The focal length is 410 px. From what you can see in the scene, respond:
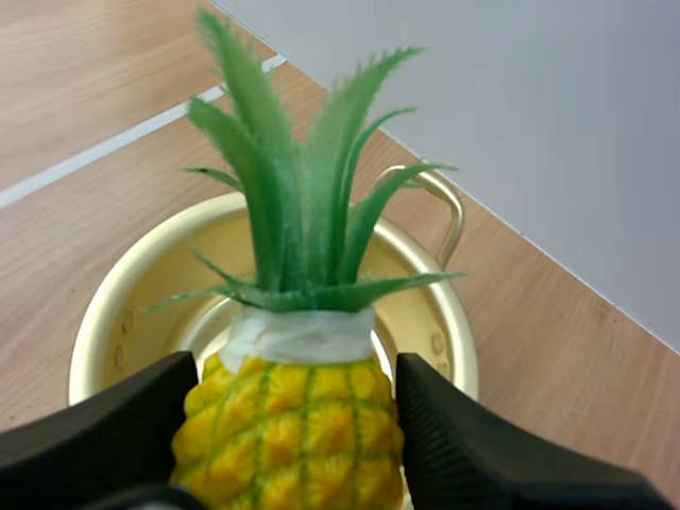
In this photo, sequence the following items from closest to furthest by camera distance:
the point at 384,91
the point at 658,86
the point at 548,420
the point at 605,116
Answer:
the point at 658,86
the point at 605,116
the point at 548,420
the point at 384,91

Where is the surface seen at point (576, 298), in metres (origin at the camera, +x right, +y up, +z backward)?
(0.167, -0.028, -0.291)

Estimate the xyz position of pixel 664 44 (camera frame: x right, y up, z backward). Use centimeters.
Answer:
(14.6, 9.7, -18.5)

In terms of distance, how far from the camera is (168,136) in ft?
1.020

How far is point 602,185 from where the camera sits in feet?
0.808

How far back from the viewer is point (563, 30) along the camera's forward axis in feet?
0.686

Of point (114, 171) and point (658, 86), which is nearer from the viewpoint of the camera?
point (658, 86)

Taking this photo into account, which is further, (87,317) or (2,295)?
(2,295)

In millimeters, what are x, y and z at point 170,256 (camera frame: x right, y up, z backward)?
(-80, 1, -191)

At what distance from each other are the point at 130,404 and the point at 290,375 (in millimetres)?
34

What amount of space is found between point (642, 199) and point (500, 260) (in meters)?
0.093

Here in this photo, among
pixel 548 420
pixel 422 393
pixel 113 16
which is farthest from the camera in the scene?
pixel 113 16

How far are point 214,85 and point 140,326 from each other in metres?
0.238

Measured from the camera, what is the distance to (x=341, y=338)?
0.324 ft

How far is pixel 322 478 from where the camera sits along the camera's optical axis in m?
0.082

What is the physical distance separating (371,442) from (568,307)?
9.79 inches

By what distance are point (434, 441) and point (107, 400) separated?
6.9 centimetres

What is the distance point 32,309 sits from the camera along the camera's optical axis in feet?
0.756

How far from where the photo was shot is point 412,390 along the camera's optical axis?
10.3cm

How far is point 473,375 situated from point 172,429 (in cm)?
11.8

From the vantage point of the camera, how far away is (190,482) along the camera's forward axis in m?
0.090

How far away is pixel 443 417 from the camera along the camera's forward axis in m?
0.081

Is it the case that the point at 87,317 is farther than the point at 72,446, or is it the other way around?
the point at 87,317
